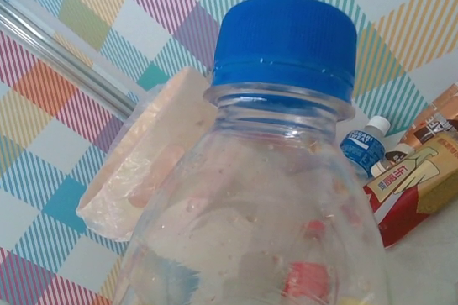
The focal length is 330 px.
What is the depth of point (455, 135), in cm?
35.2
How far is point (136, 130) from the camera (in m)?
0.591
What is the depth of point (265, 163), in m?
0.083
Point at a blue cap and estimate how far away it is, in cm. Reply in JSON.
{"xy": [296, 41], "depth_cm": 8.1}
